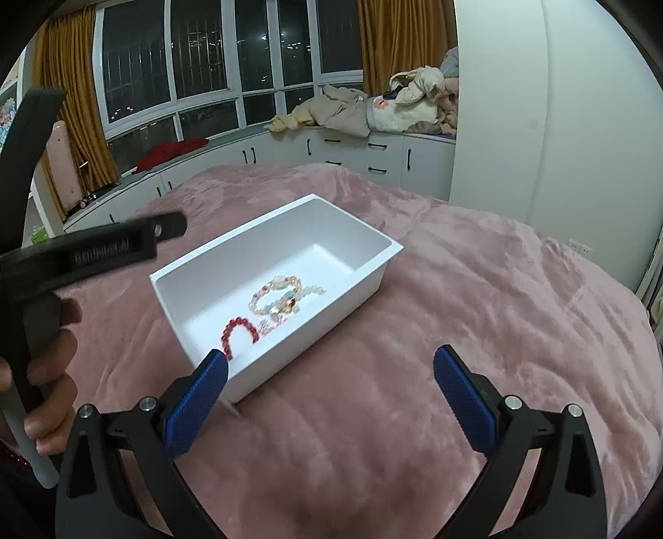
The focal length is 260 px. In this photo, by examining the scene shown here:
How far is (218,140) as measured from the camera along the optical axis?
1.676 metres

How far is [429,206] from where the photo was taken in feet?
1.986

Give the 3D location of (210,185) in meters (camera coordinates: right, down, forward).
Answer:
(-0.453, -0.334, 0.832)

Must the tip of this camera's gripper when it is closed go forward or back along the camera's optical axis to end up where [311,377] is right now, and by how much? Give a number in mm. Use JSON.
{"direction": "forward", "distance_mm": 159}

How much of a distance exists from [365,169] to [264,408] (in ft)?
5.355

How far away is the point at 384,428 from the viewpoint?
23.4cm

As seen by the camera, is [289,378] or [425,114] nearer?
[289,378]

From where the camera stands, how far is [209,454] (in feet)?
0.692

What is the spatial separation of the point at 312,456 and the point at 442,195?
4.928ft

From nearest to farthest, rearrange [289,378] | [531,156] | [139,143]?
[289,378], [531,156], [139,143]

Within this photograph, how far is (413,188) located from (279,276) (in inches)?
52.73

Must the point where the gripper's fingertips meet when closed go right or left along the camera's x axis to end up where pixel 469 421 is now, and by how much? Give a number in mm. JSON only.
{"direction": "right", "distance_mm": 49}

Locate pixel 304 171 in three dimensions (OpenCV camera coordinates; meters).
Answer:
(-0.077, -0.299, 0.685)

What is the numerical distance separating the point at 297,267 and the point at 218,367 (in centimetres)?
34.0

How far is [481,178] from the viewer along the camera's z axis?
0.910 meters

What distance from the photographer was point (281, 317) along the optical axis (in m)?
0.358

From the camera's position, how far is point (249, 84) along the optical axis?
194.2cm

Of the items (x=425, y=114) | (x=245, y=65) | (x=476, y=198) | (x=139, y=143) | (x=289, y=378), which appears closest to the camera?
(x=289, y=378)

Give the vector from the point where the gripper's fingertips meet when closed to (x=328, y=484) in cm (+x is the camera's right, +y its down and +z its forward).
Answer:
(-0.4, 17.2, 6.1)

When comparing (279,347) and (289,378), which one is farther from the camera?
(289,378)

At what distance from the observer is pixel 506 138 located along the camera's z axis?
0.733m

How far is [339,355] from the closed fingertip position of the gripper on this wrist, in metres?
0.194

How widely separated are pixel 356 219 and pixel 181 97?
7.443 feet

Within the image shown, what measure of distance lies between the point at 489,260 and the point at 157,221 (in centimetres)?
48.5

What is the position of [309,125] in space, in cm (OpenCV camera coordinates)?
(-16.0, -109.1, 161.2)

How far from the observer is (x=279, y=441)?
229mm

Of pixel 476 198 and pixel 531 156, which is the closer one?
pixel 531 156
